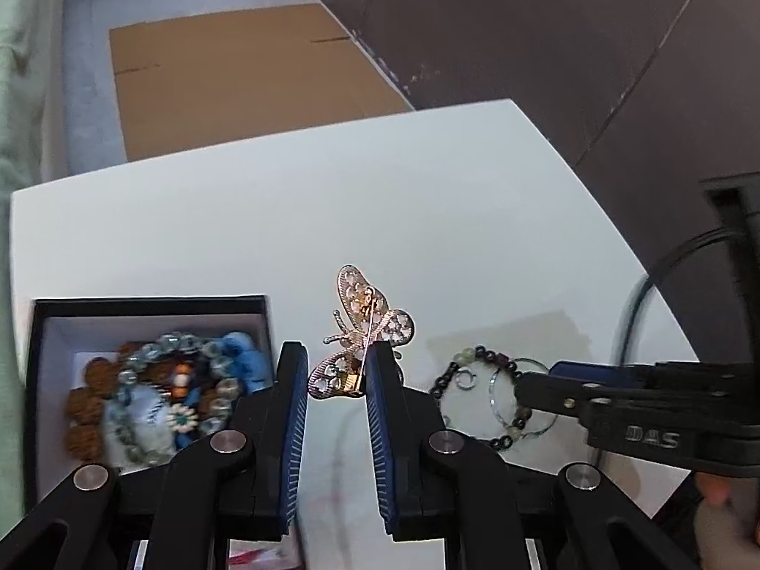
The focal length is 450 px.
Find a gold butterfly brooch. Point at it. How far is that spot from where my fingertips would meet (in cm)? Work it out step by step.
Where the fingertips would meet: pixel (332, 356), depth ≈ 13.1 cm
Gold butterfly brooch: pixel (363, 334), depth ≈ 13.2 cm
Ahead = object depth - fingertip depth = 13.2 - 13.1 = 0.1 cm
Right of the fingertips ≈ 0.9 cm
Down from the fingertips ≈ -0.6 cm
Distance = √(ahead² + right² + down²) = √(0.1² + 0.9² + (-0.6)²) = 1.1 cm
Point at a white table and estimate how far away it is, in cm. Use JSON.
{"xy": [257, 213], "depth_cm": 28.3}
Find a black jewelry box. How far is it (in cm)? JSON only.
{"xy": [37, 389], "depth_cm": 15.0}
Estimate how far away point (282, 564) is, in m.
0.140
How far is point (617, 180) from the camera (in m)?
0.646
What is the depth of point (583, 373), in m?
0.209
